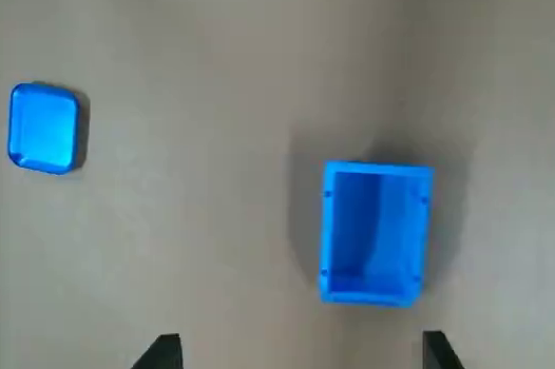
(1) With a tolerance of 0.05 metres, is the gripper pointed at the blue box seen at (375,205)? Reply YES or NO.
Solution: NO.
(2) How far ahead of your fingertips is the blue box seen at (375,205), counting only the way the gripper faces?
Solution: 14.2 inches.
